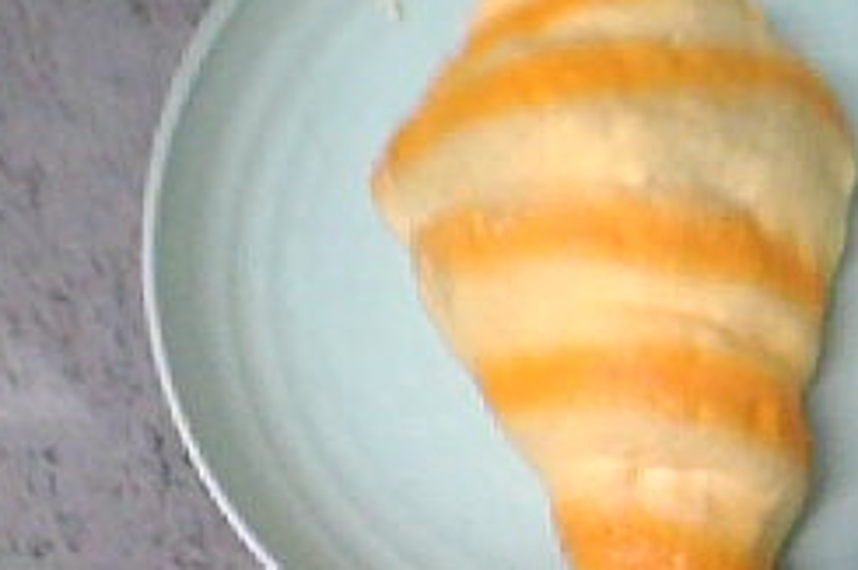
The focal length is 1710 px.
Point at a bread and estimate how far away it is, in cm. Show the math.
Pixel: (618, 180)
Edges: (474, 376), (856, 164)
Apparent size = sqrt((856 - 474)**2 + (376 - 164)**2) = 437 px
Actual size ~ 7.6 cm
Distance from the camera = focal length * actual size / apparent size = 1710 * 7.6 / 437 = 29.7 cm
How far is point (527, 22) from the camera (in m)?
0.31
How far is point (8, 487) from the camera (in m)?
0.33
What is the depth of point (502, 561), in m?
0.30
